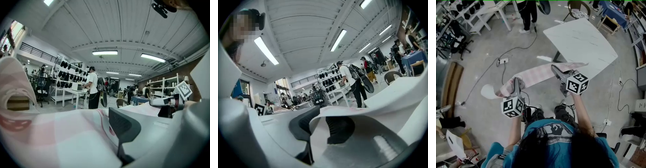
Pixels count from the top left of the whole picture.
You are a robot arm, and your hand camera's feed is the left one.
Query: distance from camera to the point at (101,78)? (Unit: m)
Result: 1.409 meters
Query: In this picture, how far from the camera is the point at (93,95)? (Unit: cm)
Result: 127.9 centimeters
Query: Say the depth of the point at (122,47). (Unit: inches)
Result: 76.6 inches
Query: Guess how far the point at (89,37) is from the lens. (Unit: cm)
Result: 156.8 centimeters
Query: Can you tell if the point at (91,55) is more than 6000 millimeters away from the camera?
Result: Nope
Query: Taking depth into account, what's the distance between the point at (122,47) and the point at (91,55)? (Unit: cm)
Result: 176.6 centimeters
